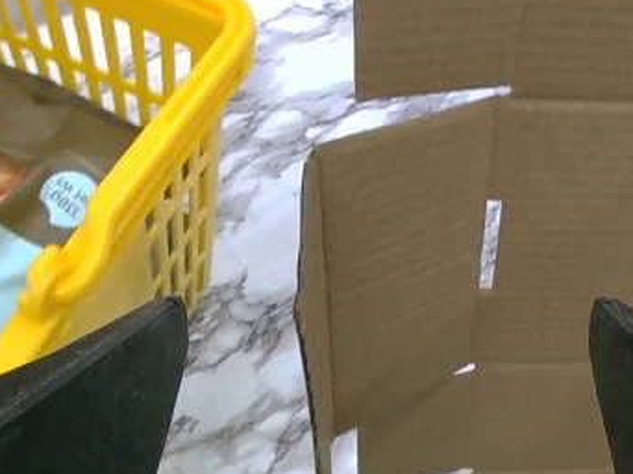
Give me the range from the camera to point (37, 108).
Looks like 391 millimeters.
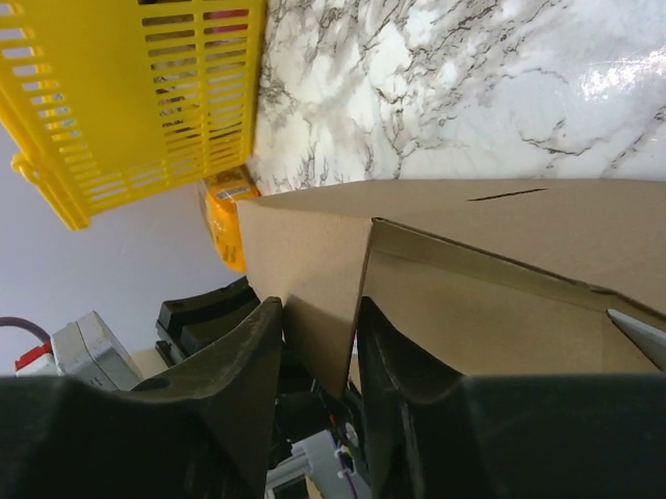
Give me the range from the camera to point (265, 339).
Looks like 106 millimeters.
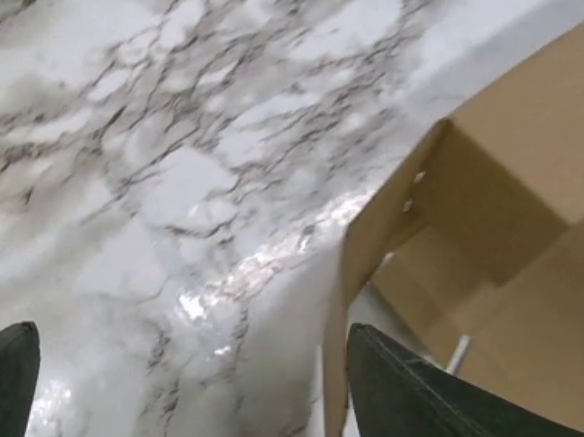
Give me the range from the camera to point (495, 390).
Looks like 264 millimeters.
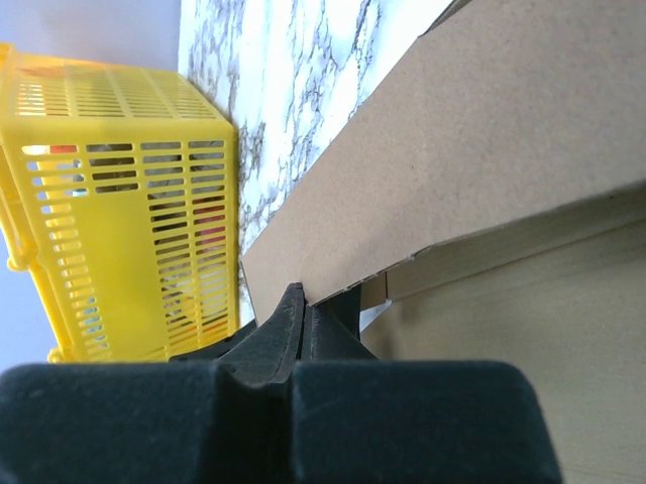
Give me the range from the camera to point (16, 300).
Looks like 752 millimeters.
